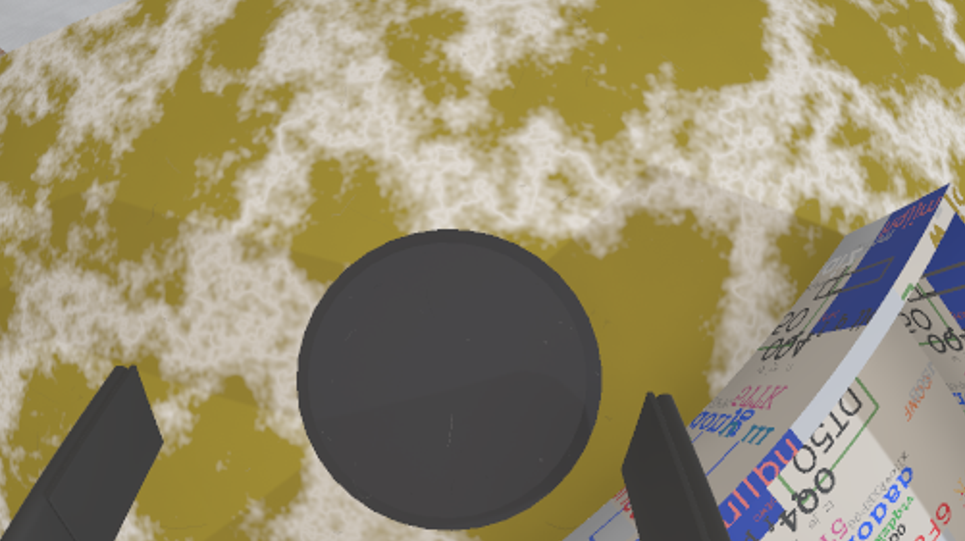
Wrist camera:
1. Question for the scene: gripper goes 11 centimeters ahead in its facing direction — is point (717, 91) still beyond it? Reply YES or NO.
YES
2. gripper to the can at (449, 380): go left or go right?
right
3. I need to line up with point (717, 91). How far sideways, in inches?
right by 5.7 inches
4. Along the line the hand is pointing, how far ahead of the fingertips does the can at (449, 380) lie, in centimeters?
1.3 centimeters
